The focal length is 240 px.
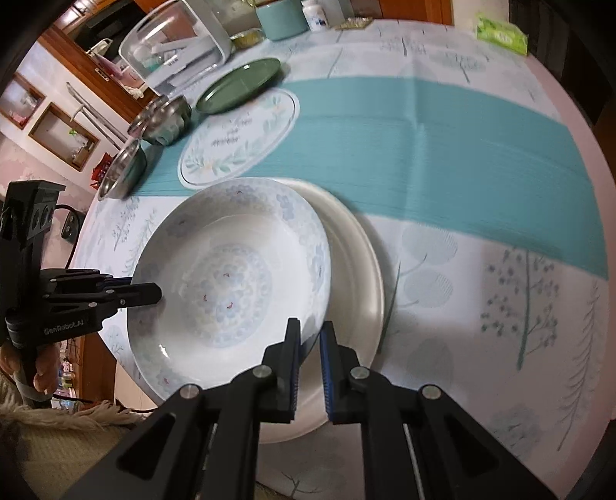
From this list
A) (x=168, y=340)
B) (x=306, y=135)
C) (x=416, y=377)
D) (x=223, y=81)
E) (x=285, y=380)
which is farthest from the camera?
(x=223, y=81)

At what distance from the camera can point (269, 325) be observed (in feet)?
0.504

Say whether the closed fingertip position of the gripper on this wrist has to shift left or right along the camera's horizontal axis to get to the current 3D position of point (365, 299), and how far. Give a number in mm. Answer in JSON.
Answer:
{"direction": "right", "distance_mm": 35}

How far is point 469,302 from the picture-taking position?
5.42 inches

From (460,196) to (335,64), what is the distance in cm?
30.1

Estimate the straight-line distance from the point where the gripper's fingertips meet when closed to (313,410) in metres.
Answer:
0.058

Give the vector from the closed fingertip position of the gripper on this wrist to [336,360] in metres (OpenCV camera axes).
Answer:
(0.010, 0.001, -0.041)

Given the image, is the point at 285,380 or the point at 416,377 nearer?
the point at 285,380

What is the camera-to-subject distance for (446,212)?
0.528 ft

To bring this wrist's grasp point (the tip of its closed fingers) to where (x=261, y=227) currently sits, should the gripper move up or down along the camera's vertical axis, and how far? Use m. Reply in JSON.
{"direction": "up", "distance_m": 0.065}

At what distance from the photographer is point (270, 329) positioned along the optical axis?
152 mm

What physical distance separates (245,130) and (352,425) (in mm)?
345

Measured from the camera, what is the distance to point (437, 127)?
0.606ft

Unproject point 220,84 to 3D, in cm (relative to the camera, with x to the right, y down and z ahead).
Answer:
(-17.9, -36.5, 34.5)

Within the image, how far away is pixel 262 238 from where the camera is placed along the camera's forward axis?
0.175 meters

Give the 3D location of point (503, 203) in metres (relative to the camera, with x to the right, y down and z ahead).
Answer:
(0.166, -0.052, 0.145)

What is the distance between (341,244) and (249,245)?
0.229 feet

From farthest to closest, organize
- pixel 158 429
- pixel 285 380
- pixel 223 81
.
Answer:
pixel 223 81
pixel 285 380
pixel 158 429

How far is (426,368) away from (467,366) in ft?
0.103

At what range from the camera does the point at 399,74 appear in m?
0.226

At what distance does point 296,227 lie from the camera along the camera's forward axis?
0.161m

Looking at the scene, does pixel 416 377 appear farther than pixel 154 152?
No

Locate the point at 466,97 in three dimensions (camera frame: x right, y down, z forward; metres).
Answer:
(0.193, -0.207, 0.185)

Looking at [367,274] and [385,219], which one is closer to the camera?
[367,274]

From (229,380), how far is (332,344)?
0.311ft

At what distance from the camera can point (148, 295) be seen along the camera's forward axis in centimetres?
16.4
